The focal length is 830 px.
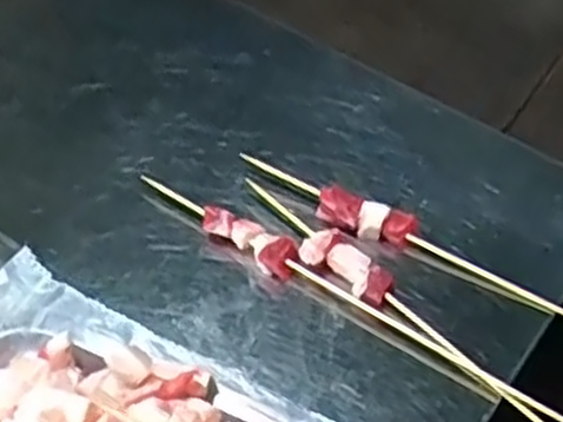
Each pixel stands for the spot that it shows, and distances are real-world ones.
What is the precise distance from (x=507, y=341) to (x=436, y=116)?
152 mm

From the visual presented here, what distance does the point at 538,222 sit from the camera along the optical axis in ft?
1.505

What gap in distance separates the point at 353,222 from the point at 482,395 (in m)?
0.112

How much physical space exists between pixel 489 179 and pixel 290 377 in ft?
0.553

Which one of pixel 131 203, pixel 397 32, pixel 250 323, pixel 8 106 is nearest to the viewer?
pixel 250 323

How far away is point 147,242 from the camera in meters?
0.446

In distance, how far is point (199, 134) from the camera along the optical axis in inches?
19.44

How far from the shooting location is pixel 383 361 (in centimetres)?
40.0

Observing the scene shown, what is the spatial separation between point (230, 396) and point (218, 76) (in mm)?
230

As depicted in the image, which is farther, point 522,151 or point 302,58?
point 302,58

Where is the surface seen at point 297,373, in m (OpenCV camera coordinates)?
(0.008, 0.078, 0.396)

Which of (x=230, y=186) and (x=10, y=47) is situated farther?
(x=10, y=47)

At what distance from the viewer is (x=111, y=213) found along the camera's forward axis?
0.459 metres

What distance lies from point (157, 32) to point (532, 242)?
0.278 meters

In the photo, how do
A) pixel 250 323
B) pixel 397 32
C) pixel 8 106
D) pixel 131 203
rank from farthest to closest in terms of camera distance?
pixel 397 32 → pixel 8 106 → pixel 131 203 → pixel 250 323

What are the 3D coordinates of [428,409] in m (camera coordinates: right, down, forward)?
(0.069, 0.093, 0.383)

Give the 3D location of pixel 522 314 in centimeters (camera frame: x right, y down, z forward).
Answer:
(12.4, 5.3, 42.1)

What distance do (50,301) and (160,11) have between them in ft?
0.828

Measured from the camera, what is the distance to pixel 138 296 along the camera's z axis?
0.424 meters

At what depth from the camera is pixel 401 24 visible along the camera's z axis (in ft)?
4.411

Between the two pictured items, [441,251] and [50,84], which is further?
[50,84]

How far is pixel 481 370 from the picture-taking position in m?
0.388

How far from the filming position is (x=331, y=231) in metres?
0.441
